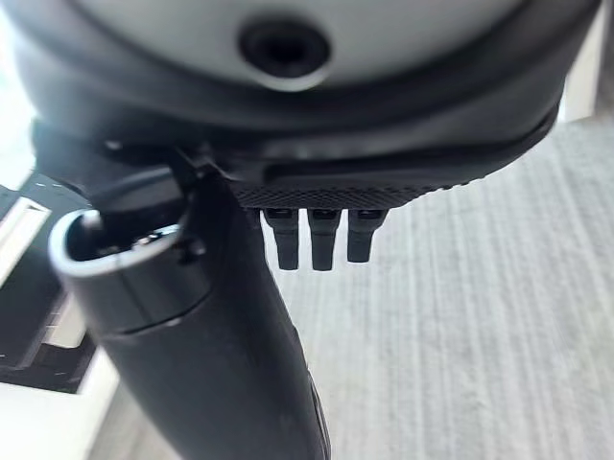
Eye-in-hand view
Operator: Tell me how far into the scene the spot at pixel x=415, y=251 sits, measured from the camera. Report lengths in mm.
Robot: Around 707 mm.
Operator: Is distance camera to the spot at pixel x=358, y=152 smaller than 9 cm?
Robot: Yes
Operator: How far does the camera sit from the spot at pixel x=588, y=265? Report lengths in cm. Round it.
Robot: It's 49 cm away.
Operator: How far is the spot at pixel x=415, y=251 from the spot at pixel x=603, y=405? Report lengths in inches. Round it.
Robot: They're about 16 in apart.
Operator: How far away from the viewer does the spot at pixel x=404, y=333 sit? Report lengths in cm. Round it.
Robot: Roughly 63 cm from the viewpoint.
